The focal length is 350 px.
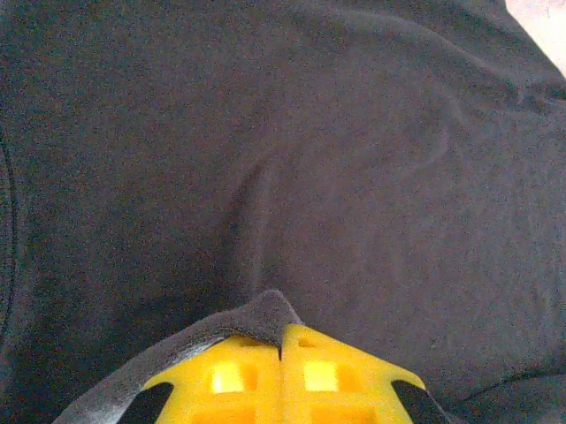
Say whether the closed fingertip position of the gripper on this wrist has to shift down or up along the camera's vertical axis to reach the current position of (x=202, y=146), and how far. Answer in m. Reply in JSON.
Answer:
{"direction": "up", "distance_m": 0.072}

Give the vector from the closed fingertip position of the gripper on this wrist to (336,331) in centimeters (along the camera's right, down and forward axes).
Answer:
(4.1, 4.9, 15.2)

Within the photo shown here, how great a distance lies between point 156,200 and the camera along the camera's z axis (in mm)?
184

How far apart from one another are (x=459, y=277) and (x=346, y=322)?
0.387 ft

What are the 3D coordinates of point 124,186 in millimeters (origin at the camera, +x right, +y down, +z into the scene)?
(-78, -13, 176)

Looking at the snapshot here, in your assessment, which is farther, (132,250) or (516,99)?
(516,99)

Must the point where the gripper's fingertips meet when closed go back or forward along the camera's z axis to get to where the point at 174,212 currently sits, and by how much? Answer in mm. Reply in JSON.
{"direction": "forward", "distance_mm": 96}

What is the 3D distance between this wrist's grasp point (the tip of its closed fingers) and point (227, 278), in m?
0.117

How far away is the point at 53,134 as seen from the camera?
16.1cm

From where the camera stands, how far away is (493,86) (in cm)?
28.1

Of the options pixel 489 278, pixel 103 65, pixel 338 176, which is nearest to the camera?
pixel 103 65

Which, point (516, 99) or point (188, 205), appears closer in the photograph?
point (188, 205)

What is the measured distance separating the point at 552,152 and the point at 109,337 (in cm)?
40.0

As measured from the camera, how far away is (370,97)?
0.762ft

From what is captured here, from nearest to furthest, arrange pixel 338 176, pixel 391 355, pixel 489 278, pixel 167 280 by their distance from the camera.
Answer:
pixel 167 280, pixel 338 176, pixel 391 355, pixel 489 278

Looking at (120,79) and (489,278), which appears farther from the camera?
(489,278)

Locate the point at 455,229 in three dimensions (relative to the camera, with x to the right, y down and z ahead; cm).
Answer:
(14.7, 1.3, 28.4)

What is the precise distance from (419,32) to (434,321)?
225 millimetres

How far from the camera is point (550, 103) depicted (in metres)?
0.316

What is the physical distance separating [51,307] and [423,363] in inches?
10.76

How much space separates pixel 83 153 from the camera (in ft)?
0.548

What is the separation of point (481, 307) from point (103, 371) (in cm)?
30.6

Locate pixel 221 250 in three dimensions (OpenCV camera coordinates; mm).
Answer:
(-33, 22, 202)

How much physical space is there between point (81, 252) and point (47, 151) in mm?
51

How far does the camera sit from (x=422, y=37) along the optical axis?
0.244 metres

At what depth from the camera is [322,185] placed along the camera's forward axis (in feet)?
0.738

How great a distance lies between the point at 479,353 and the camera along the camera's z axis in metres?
0.320
